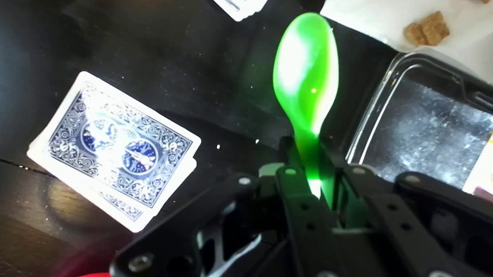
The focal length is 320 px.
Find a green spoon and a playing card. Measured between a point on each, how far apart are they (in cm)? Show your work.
Green spoon: at (306, 67), depth ≈ 15.0 cm
Playing card: at (109, 146), depth ≈ 21.7 cm
Difference in the image plane ≈ 12.7 cm
Depth difference = 21.7 − 15.0 = 6.7 cm
Distance = √(difference in the image plane² + depth difference²) = √(12.7² + 6.7²) = 14.4 cm
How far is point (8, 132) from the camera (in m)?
0.208
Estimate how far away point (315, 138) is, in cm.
15.6
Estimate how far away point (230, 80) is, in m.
0.224
